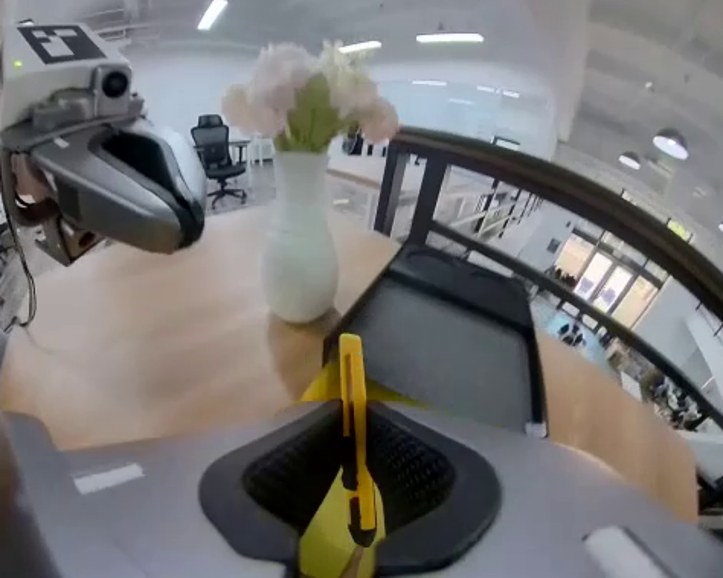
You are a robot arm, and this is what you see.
**What distance separates the point at [226, 171] from the camera, in centimeters? Return JSON.**
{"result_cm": 222.7}

**What distance separates the point at [437, 83] from the camera, in centimeters? Return JSON.**
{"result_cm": 388.3}

**What distance separates the point at [270, 333] from the camera, in centimeters? Return JSON.**
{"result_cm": 28.3}

